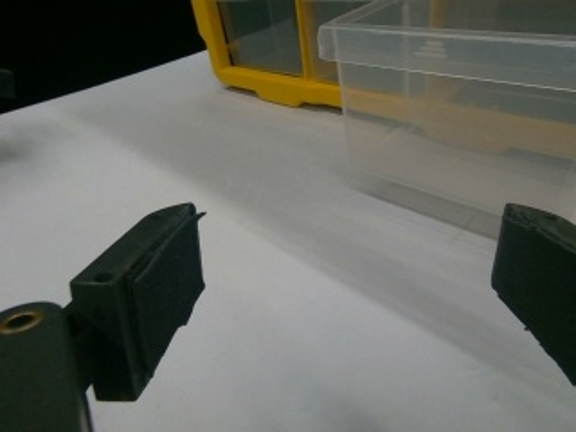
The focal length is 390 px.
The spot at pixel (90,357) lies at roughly 7 centimeters from the camera.
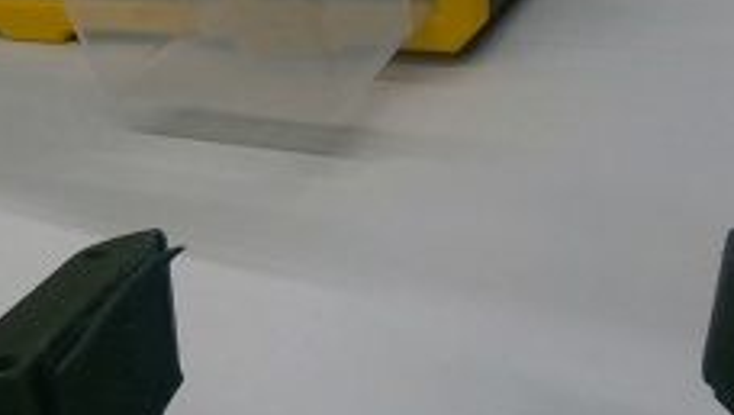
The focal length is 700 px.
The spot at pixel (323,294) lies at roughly 20 centimeters from the camera.
